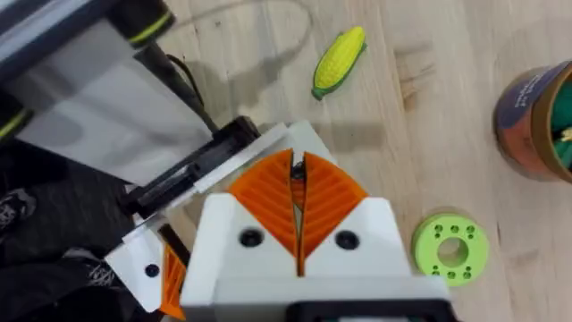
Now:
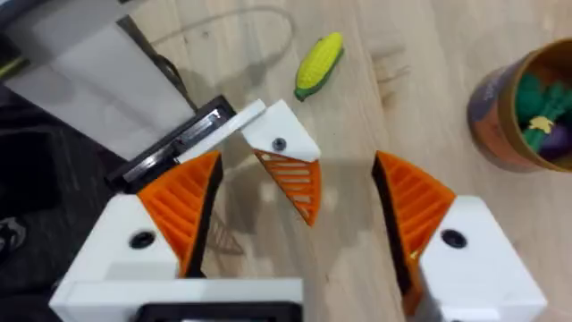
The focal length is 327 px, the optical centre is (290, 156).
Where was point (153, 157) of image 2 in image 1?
[167, 183]
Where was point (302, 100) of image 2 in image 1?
[320, 99]
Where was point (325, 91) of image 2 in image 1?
[344, 88]
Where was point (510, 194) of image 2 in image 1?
[531, 203]
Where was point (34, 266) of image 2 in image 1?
[44, 239]
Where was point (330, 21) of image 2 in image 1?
[352, 12]
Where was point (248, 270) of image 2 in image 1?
hidden
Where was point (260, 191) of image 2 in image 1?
hidden
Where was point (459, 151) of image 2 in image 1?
[482, 157]
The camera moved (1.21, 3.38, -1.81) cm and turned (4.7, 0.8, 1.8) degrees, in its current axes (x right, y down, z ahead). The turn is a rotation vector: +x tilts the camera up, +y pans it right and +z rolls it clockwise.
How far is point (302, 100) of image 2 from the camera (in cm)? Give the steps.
In image 1: (320, 99)
Lens distortion: small
Without the rotation = (320, 99) rotated by (-4.7, -0.8, -1.8) degrees = (314, 126)
Disparity in y = 126 − 100 = 26 px
Pixels from centre = 126 − 156 = -30 px
Depth = (focal length × move down − pixels from centre × move ahead) / disparity = (327 × 3.38 − (-30) × (-1.81)) / 26 = (1105.26 − 54.3) / 26 = 1050.96 / 26 = 40.4 cm
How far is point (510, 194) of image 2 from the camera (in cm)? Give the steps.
In image 1: (531, 203)
Lens distortion: small
Without the rotation = (531, 203) rotated by (-4.7, -0.8, -1.8) degrees = (529, 223)
Disparity in y = 223 − 194 = 29 px
Pixels from centre = 223 − 156 = 67 px
Depth = (focal length × move down − pixels from centre × move ahead) / disparity = (327 × 3.38 − 67 × (-1.81)) / 29 = (1105.26 − (-121.27)) / 29 = 1226.53 / 29 = 42.3 cm
